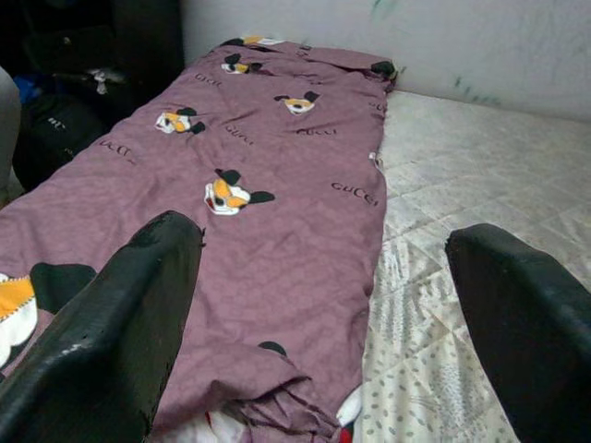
| sensor-to-point at <193, 111> distance | 950 mm. |
| sensor-to-point at <501, 111> distance | 1240 mm. |
| sensor-to-point at <449, 213> distance | 752 mm. |
